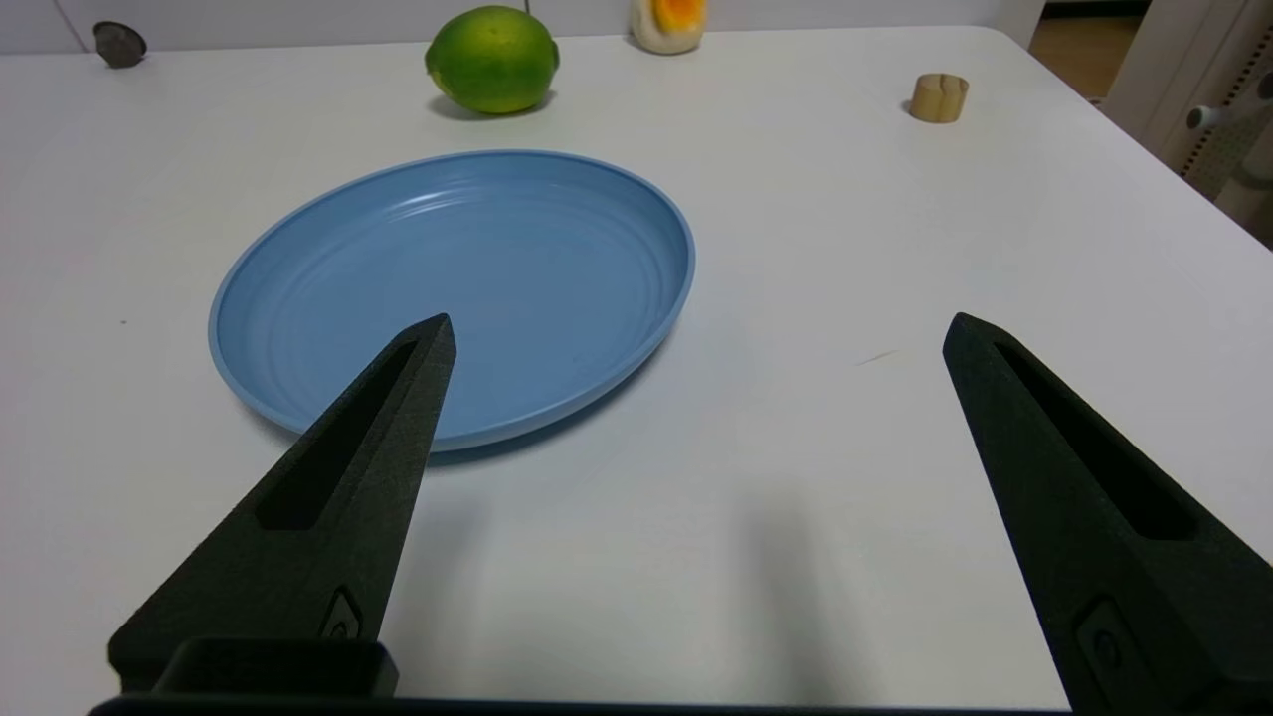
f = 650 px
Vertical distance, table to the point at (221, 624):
12 cm
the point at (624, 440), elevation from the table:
0 cm
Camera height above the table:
18 cm
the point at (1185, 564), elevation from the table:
12 cm
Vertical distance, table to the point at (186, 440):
0 cm
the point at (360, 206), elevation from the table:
2 cm
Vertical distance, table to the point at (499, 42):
5 cm
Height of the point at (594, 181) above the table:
2 cm
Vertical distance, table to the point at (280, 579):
12 cm
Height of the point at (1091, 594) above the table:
11 cm
